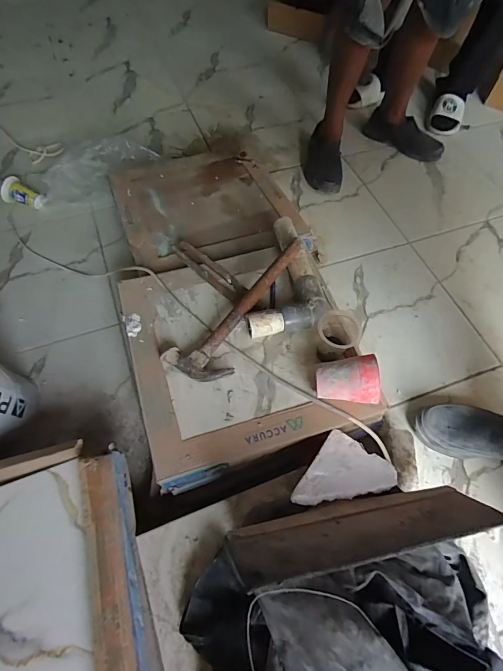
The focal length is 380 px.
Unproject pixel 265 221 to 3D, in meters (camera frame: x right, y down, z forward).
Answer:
(0.034, -0.277, 0.927)

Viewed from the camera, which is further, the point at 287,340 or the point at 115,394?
the point at 115,394

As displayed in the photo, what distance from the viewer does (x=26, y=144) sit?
133.8cm

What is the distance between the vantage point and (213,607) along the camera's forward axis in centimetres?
51.3

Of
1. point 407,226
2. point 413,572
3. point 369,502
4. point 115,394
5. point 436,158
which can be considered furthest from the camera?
point 436,158

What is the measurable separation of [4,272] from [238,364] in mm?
704

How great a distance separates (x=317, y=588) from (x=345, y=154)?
4.105 feet

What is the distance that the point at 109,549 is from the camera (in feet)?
1.771

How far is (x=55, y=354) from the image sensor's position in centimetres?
86.7

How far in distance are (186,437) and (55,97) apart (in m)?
1.578

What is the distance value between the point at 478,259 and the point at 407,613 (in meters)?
0.912

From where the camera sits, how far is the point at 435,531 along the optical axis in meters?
0.492

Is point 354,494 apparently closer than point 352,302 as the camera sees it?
Yes

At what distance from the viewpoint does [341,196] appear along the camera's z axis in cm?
115.7

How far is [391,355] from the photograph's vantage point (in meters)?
0.902

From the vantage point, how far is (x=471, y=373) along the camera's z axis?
0.880 m

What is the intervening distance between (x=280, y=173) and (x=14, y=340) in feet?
2.938

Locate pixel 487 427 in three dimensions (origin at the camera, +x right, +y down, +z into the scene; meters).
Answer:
(0.462, 0.180, 0.749)

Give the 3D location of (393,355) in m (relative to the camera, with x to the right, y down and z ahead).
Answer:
(0.334, 0.047, 0.902)

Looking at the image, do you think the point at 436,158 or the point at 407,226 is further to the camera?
the point at 436,158

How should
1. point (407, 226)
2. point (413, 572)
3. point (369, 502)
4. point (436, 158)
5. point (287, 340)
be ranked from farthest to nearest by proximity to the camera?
point (436, 158) → point (407, 226) → point (287, 340) → point (369, 502) → point (413, 572)

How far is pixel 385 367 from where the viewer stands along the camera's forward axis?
2.895 feet

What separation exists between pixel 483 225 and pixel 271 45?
4.183 feet
